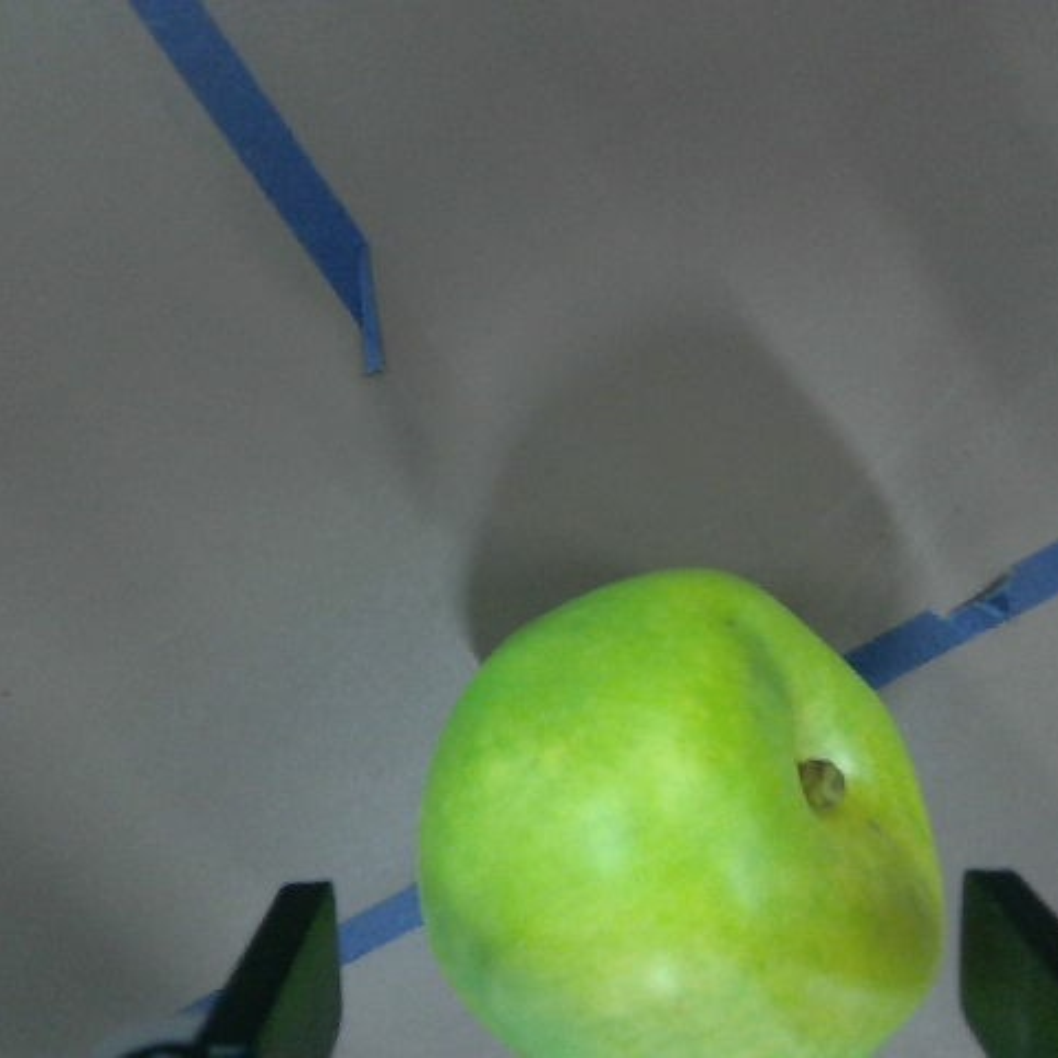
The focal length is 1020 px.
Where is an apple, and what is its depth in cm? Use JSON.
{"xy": [682, 860], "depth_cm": 13.4}
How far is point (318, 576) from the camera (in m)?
0.198
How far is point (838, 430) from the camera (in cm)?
18.2
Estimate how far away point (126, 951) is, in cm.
23.3
